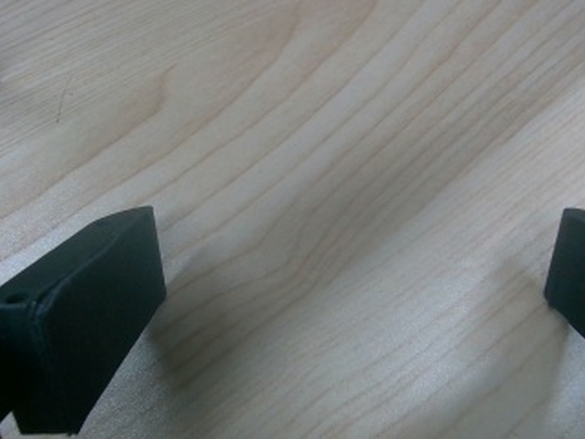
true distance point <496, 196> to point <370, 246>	51 millimeters
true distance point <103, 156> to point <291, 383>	101 millimeters
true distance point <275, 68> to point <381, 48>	45 millimeters
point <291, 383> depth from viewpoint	125 millimeters
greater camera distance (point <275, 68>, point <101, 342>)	point <275, 68>
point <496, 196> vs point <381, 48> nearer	point <496, 196>
